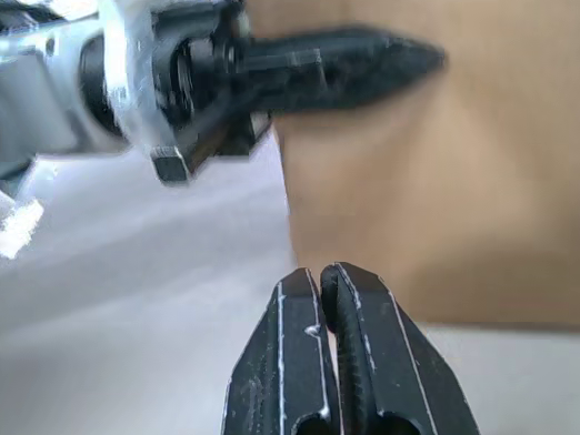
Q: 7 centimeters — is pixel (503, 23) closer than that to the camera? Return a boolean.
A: false
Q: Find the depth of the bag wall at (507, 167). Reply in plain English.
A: 12.9 centimeters from the camera.
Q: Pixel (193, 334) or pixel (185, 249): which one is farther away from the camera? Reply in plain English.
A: Pixel (185, 249) is farther.
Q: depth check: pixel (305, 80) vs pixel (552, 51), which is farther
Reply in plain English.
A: The more distant is pixel (305, 80).
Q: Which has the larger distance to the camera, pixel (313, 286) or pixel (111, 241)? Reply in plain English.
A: Pixel (111, 241) is farther.
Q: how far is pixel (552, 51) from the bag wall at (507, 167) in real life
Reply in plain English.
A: 3.2 centimeters
